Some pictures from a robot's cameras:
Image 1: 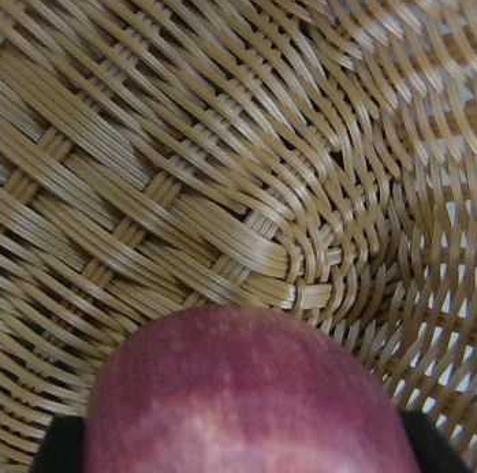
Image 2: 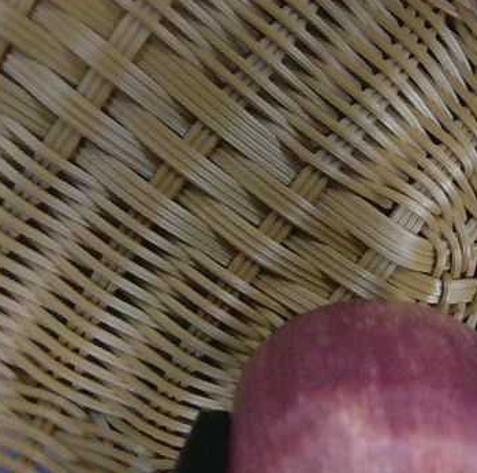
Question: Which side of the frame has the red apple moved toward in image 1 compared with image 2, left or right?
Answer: left

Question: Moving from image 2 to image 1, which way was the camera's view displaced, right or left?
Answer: right

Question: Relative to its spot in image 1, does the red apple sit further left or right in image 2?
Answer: right

